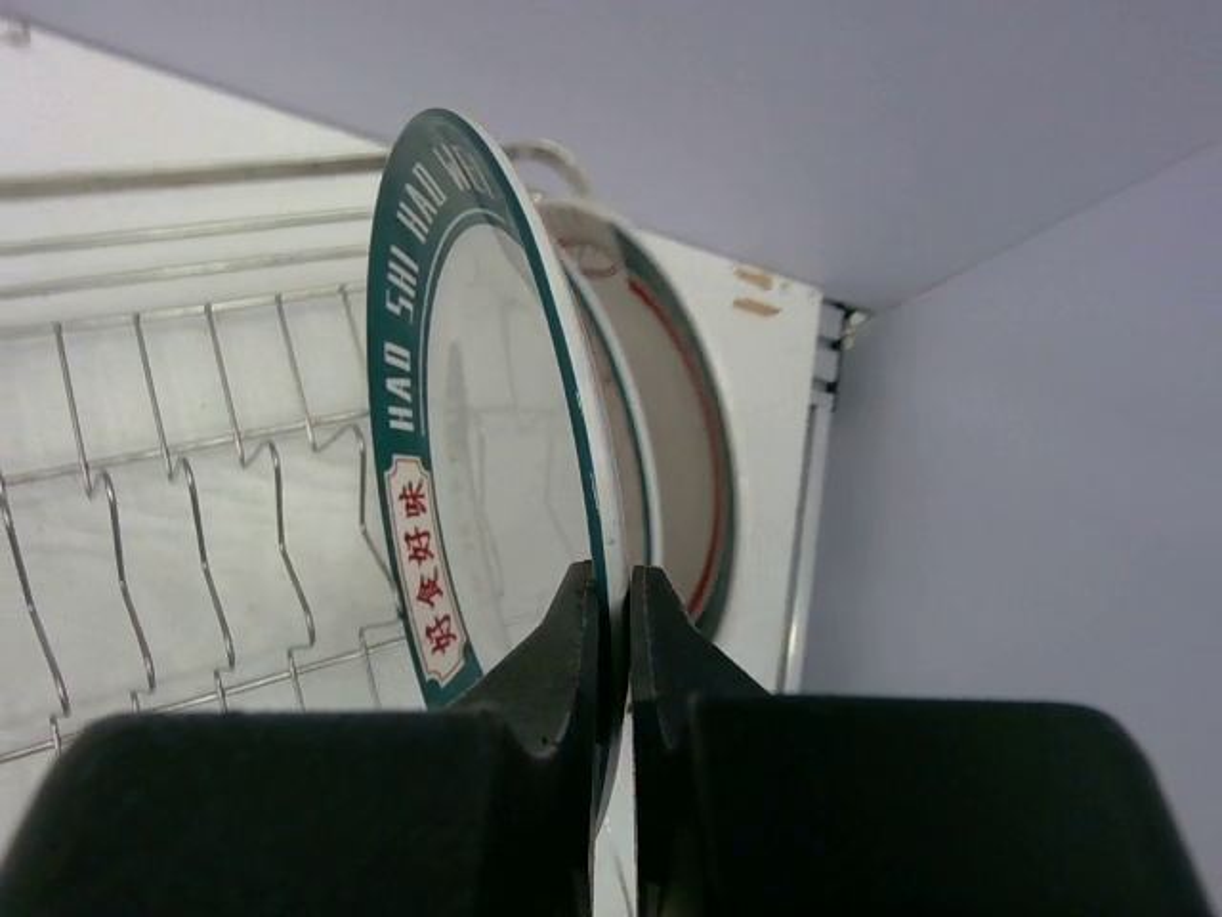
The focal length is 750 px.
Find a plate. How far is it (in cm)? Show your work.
Position in the image: (642, 304)
Endpoints: (596, 205), (729, 584)
Span in pixels = sqrt((729 - 596)^2 + (584 - 205)^2) = 402 px
Real span: about 12.8 cm
Depth = focal length * real span / span in pixels = 750 * 12.8 / 402 = 23.9 cm
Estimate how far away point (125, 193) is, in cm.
35.2
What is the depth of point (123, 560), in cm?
33.1
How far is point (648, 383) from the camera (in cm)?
23.7
